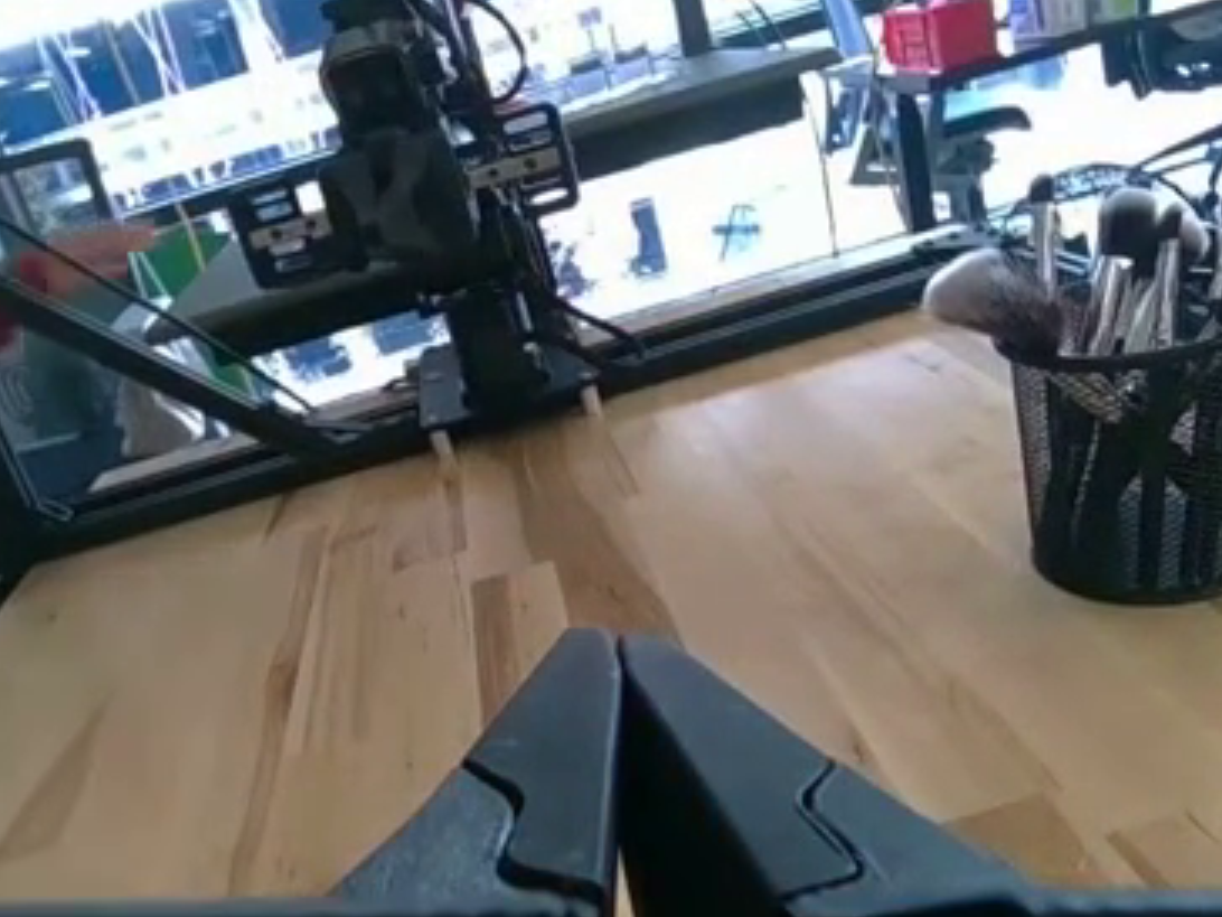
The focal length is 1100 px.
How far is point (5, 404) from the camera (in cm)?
74.1
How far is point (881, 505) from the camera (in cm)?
51.5
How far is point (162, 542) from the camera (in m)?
0.74
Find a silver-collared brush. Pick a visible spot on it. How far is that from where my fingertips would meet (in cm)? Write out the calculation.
Where the fingertips would meet: at (632, 671), depth: about 10.9 cm
Silver-collared brush: at (985, 297), depth: about 39.3 cm
Forward = object depth - fingertip depth = 39.3 - 10.9 = 28.4 cm
Right of the fingertips: about 15.5 cm
Down from the fingertips: about -8.6 cm
Distance = sqrt(forward^2 + right^2 + down^2) = sqrt(28.4^2 + 15.5^2 + (-8.6)^2) = 33.5 cm
